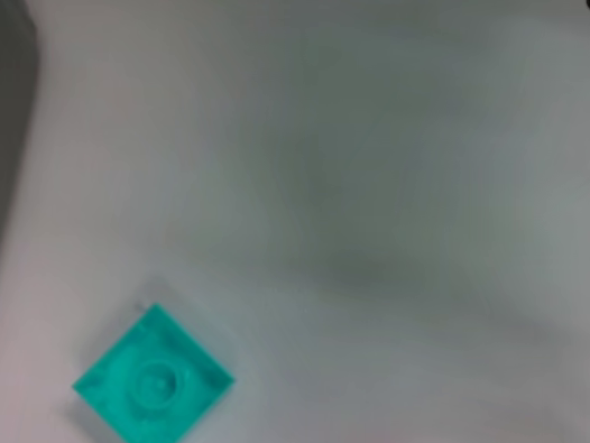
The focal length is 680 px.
Q: I need to know: is the teal block at 153,384 over 0.1m from the camera? Yes or no?
A: Yes.
Q: From this vantage point, how far off is the point at 208,104? Give it in m. Round it.
A: 0.22m.
Q: The point at 526,252 is how far from the teal block at 153,384? Give it in m. Round it.
A: 0.12m.
